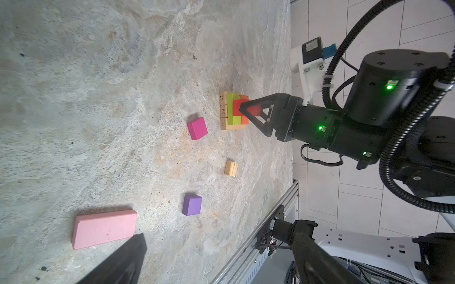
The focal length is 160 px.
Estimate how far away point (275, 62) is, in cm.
53.1
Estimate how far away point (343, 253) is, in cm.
38.3
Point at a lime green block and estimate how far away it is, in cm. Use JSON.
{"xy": [234, 120], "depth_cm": 33.4}
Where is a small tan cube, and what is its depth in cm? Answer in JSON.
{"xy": [231, 169], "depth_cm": 36.0}
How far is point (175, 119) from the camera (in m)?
0.261
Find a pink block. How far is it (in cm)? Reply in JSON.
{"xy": [102, 228], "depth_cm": 18.3}
